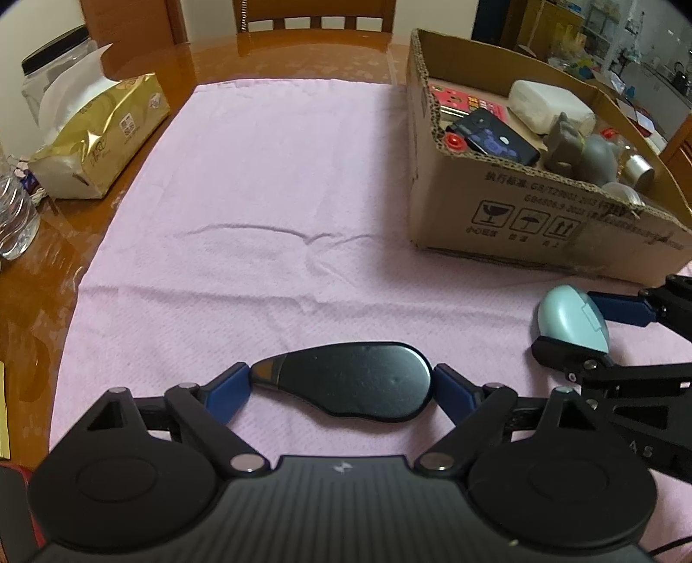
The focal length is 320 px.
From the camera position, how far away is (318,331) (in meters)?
0.167

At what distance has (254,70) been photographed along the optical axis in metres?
0.320

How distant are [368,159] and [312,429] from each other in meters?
0.193

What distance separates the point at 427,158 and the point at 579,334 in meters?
0.130

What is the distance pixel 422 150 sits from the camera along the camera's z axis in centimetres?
16.3

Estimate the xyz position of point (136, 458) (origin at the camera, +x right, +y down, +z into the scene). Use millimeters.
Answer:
(-45, 36, 52)

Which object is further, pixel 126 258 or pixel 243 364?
pixel 126 258

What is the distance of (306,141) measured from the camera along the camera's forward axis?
0.242 m

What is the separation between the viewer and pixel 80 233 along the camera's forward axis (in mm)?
198

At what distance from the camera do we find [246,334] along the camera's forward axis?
0.165m

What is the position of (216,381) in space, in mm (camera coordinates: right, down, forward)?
(-50, 36, 119)

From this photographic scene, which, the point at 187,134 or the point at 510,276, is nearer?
the point at 510,276

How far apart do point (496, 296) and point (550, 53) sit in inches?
152.87

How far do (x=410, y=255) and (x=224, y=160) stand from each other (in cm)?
16.4

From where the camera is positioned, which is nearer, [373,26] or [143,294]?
[143,294]

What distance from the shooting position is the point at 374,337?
0.548 ft

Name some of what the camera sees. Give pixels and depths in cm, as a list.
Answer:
- pink cloth [259, 195]: 21.2 cm
- tissue pack [103, 129]: 19.0 cm
- flat black oval case [358, 381]: 13.6 cm

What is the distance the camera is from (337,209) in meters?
0.207
